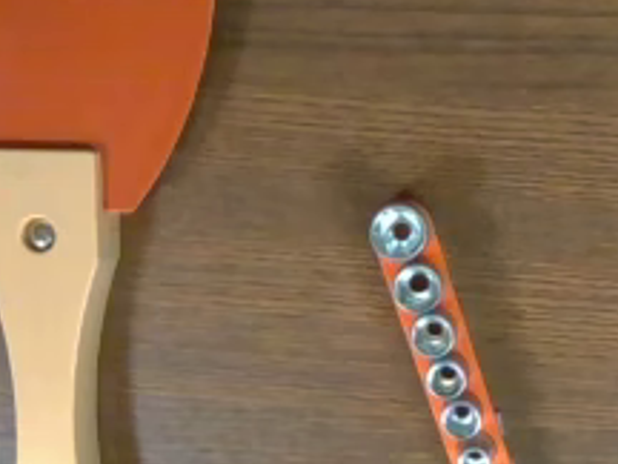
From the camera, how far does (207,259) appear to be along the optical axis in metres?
0.294

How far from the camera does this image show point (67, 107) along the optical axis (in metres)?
0.284

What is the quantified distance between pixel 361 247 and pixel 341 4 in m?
0.072

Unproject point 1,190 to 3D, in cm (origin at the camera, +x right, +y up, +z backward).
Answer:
(-8.3, 1.1, -28.8)

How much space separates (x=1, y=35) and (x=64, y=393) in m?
0.103

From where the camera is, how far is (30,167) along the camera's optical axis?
285 mm

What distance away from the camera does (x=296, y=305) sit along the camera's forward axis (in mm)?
290

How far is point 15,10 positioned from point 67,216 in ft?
0.193

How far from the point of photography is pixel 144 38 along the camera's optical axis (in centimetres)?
27.8

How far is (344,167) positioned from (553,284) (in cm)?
7.2

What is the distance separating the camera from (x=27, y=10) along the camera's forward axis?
28.4 cm

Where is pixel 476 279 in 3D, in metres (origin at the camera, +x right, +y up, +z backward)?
(0.050, -0.014, -0.277)

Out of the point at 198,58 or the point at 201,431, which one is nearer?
the point at 198,58

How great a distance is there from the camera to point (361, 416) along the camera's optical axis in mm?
288

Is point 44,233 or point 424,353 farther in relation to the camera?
point 44,233

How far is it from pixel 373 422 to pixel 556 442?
5.7 centimetres

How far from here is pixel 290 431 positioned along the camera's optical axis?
0.963 ft

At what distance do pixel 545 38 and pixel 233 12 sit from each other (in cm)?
9.2

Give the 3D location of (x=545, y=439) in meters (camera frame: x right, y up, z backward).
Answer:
(0.072, -0.064, -0.277)

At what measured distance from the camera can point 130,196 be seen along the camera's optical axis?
284mm
